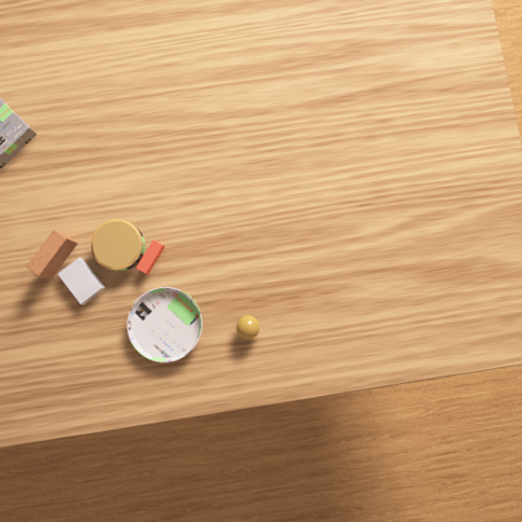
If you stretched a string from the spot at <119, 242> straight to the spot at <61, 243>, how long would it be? 3.6 inches
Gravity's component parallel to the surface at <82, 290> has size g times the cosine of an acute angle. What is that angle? 90°
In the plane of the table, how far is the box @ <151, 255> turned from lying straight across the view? 60°
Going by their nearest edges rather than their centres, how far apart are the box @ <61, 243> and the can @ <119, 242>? 1.2 inches
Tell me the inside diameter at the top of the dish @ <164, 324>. 4.8 inches
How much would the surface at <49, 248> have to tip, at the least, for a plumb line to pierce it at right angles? 0°
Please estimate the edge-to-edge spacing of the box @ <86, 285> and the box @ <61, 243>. 0.4 inches
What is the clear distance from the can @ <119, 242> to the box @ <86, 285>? 0.9 inches
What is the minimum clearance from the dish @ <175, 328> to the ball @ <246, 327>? 2.2 inches
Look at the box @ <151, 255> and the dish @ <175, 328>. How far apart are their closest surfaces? 1.1 inches
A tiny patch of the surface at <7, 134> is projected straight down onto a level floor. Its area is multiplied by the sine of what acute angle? 90°
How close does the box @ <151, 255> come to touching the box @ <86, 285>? 2.6 inches
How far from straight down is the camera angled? 6°
